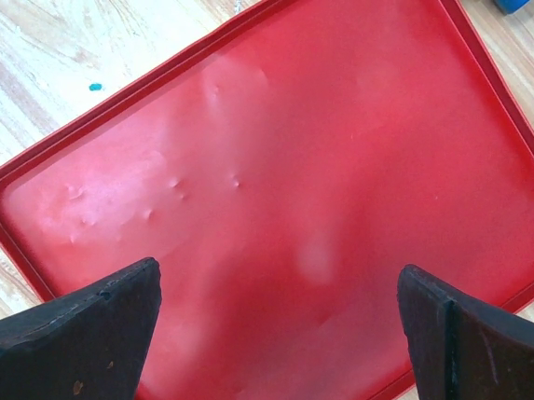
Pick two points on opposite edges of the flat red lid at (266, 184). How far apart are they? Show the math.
Physical size ~ 20.4 cm
Edge pixels: (181, 50), (400, 392)
Size in pixels = sqrt((400 - 181)**2 + (392 - 50)**2) = 406 px
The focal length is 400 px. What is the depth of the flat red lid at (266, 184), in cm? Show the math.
Depth = focal length * physical size / size in pixels = 400 * 20.4 / 406 = 20.1 cm
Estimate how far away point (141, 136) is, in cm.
19.5
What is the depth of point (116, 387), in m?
0.113
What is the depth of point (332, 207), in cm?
20.5
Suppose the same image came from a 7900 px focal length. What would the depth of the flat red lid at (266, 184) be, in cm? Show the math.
Depth = focal length * physical size / size in pixels = 7900 * 20.4 / 406 = 396.9 cm
